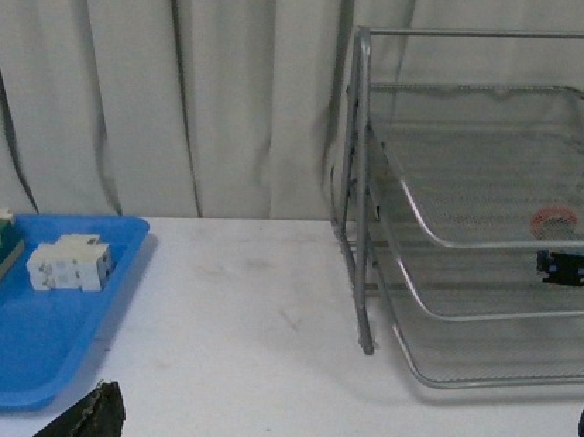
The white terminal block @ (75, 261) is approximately 3 inches in width.
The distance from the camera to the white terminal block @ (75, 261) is 22 inches.
